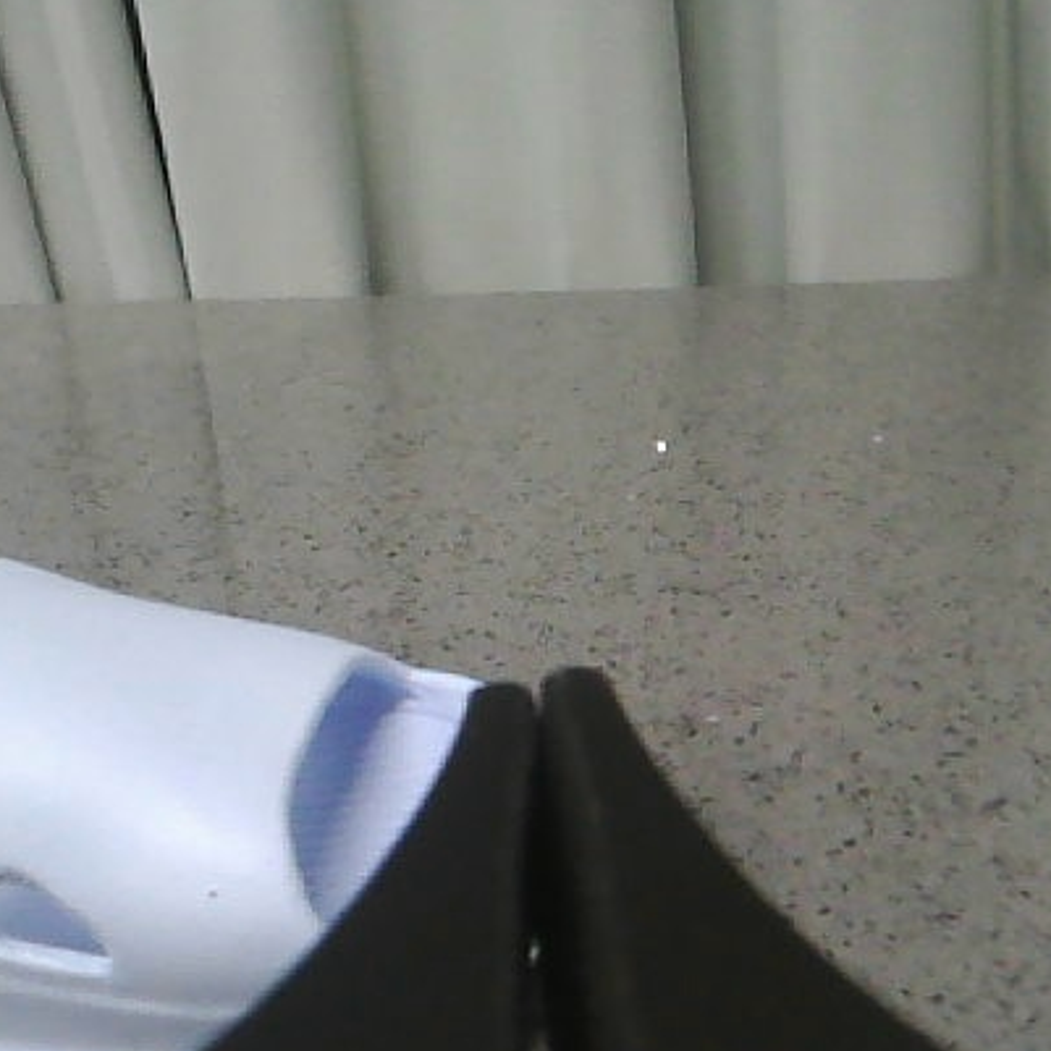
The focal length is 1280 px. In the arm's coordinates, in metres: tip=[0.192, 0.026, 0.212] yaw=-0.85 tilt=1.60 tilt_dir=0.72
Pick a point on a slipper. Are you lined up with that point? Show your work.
Slipper: pixel (93, 832)
Going straight down, the gripper lands: below the image
Gap right in the image ≈ -0.075 m
Gap up in the image ≈ 0.072 m
Image right, in the arm's axes = (cos(yaw), sin(yaw)) = (cos(-0.85), sin(-0.85)) = (0.660, -0.751)
Image up, in the arm's axes = (-sin(yaw), cos(yaw)) = (0.751, 0.660)
Move = gap right · image right + gap up · image up = -0.075 · (0.660, -0.751) + 0.072 · (0.751, 0.660) = (0.005, 0.104) m
Goal = tip + move = (0.192, 0.026) + (0.005, 0.104) = (0.197, 0.130) m
Length of the move = √(0.005² + 0.104²) = 0.104 m
Lined up (within 0.02 m)? 0.104 ≥ 0.02, so no
